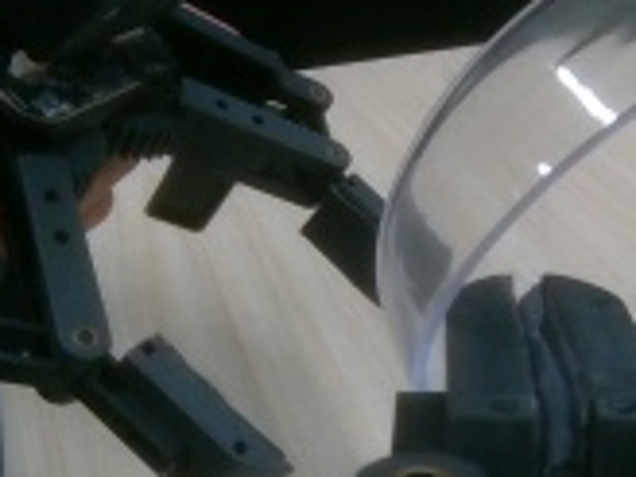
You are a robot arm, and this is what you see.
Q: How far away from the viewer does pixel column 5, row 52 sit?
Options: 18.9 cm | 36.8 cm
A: 18.9 cm
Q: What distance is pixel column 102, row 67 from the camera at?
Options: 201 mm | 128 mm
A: 201 mm
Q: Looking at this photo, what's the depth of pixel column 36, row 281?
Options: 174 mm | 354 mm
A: 174 mm
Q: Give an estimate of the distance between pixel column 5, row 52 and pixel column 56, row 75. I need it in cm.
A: 1.0 cm
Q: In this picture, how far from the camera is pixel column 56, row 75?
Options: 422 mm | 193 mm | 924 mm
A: 193 mm
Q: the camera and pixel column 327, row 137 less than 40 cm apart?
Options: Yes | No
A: Yes
